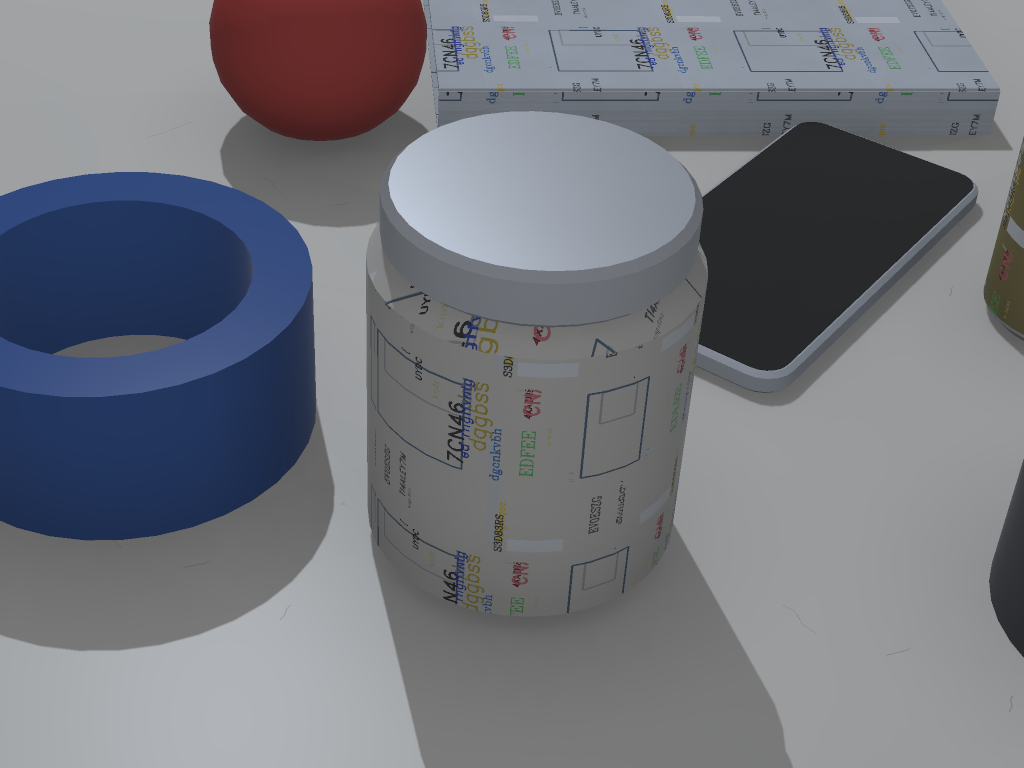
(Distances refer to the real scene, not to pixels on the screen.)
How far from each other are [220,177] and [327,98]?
49mm

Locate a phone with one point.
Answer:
(812,247)

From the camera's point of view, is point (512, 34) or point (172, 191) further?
point (512, 34)

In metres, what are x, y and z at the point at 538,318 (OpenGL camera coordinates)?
(0.006, 0.014, -0.368)

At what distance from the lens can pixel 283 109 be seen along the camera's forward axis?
0.581m

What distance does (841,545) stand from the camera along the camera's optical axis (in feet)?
1.493

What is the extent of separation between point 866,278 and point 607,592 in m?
0.174

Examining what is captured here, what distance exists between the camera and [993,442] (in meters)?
0.494

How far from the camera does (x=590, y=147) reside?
0.406 metres

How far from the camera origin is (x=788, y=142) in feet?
2.012

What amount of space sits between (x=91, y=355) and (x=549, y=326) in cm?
19.1

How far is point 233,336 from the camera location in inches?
17.18

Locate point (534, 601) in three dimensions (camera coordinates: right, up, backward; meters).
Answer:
(0.006, -0.054, -0.417)

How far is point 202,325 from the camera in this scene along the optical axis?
50.8 centimetres

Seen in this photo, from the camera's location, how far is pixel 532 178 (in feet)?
1.291

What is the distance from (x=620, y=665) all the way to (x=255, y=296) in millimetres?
138
